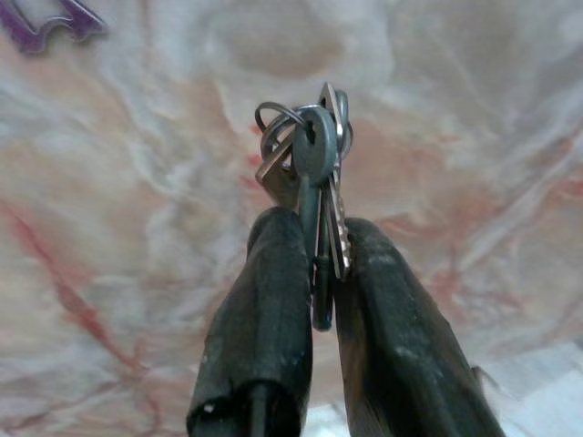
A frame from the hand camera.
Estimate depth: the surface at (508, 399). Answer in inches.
Roughly 30.8 in from the viewpoint.
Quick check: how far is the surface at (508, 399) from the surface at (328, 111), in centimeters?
It's about 94.5 cm.
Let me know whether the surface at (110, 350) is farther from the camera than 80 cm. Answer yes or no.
no
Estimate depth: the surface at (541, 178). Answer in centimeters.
I'd estimate 32.3 cm.
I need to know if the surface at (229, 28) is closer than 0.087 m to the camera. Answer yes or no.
no
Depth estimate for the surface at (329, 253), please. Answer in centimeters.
That's 8.5 cm.
